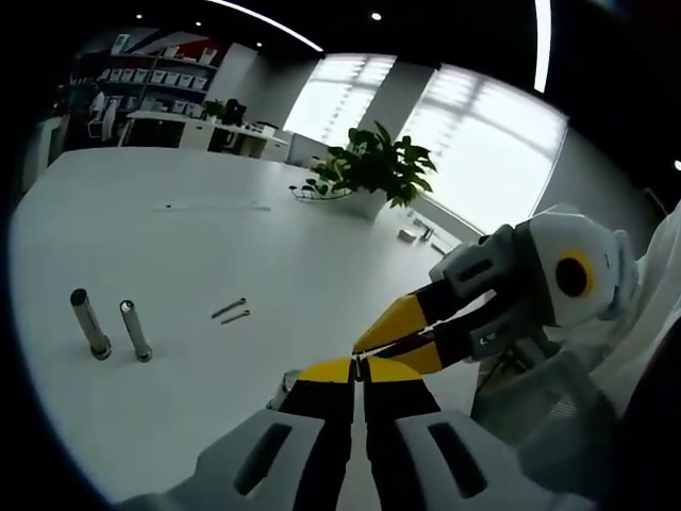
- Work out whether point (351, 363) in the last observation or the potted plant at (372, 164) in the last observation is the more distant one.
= potted plant at (372, 164) in the last observation
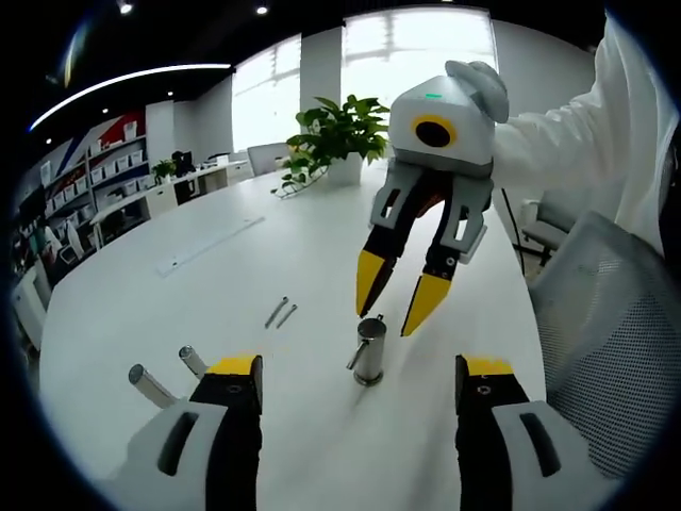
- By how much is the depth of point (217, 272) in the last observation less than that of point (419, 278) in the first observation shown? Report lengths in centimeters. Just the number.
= 25.7
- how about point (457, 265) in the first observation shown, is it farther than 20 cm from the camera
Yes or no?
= No.
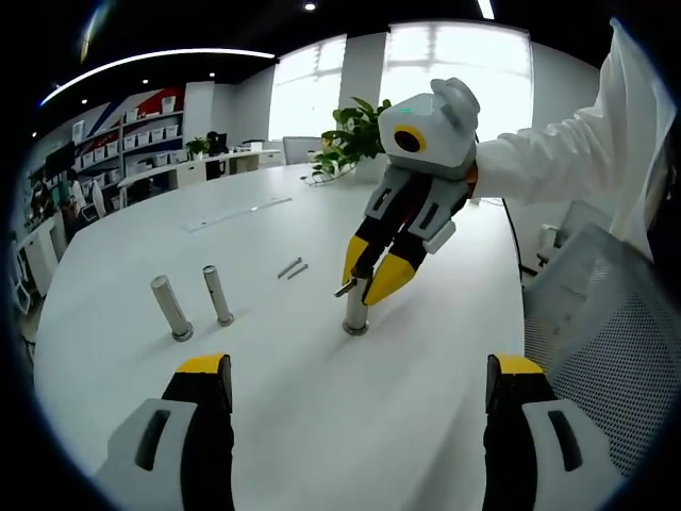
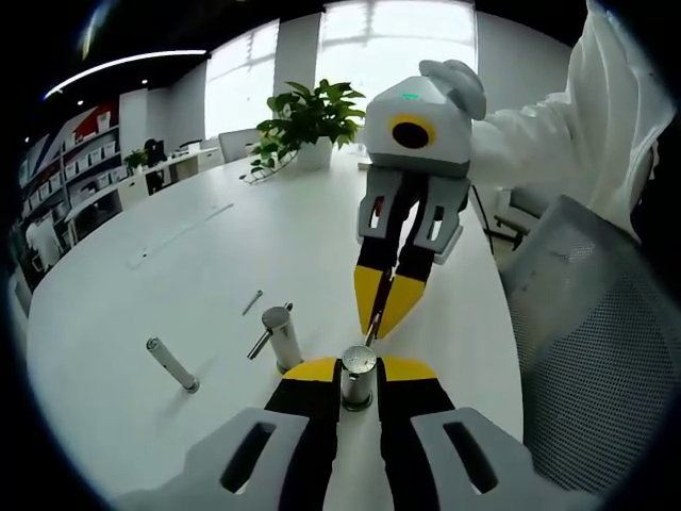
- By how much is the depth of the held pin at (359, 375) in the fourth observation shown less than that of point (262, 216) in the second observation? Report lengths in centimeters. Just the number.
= 42.5
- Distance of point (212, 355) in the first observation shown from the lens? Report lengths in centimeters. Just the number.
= 16.7
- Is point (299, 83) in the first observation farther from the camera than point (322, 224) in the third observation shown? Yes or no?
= Yes.
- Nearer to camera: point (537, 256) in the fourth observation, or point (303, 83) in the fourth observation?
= point (537, 256) in the fourth observation
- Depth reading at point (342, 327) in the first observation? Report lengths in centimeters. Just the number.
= 29.1
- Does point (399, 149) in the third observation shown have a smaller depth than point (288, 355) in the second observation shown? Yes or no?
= Yes.
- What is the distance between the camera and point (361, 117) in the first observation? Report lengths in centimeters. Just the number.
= 275.4
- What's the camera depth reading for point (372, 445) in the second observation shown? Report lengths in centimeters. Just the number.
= 12.4
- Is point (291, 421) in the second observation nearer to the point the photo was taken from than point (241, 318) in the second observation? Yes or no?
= Yes.
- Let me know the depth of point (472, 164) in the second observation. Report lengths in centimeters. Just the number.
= 13.0
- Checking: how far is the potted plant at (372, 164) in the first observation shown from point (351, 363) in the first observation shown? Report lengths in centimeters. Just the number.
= 75.7
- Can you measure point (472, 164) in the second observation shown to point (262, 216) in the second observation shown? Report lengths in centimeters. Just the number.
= 51.8
